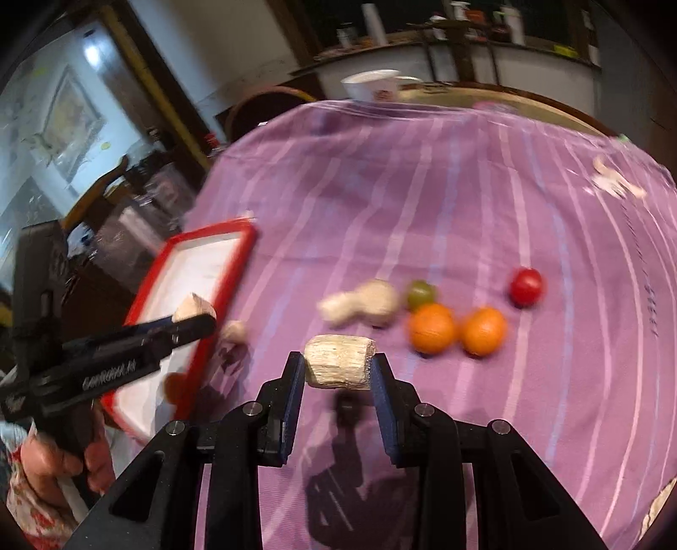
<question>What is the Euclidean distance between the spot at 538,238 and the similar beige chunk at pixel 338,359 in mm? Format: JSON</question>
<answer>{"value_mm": 221}</answer>
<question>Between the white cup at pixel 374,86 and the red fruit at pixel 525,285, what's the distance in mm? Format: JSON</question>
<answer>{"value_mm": 405}</answer>
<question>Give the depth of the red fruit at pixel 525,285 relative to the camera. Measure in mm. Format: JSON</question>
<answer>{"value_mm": 153}</answer>
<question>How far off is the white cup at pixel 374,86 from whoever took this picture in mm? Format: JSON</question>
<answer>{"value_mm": 344}</answer>
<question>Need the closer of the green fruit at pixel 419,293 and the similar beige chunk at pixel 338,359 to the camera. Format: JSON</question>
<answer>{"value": "similar beige chunk"}</answer>
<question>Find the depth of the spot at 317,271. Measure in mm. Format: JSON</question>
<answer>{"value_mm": 257}</answer>
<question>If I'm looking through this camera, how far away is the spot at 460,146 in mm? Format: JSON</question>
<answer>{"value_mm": 289}</answer>
